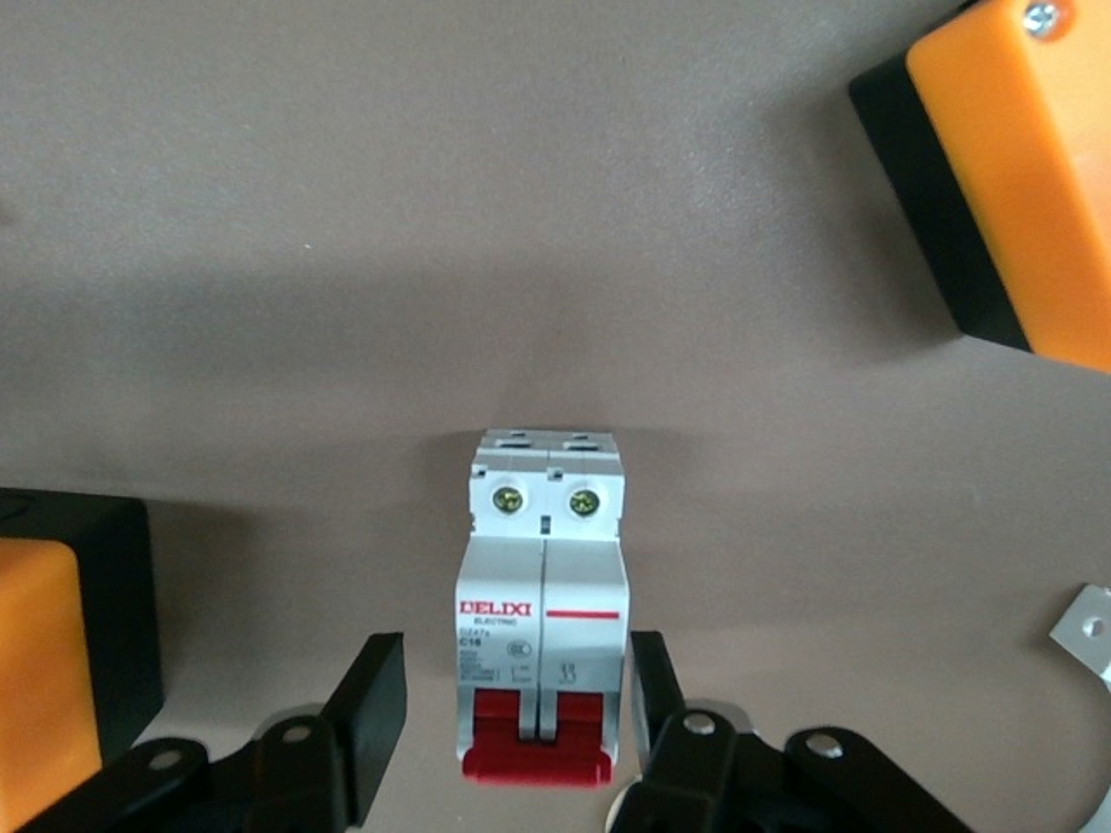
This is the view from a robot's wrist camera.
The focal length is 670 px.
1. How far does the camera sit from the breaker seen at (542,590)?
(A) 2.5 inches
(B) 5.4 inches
(B) 5.4 inches
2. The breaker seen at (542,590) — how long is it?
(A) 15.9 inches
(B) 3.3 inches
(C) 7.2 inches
(B) 3.3 inches
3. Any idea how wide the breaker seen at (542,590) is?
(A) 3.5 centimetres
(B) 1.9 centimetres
(A) 3.5 centimetres
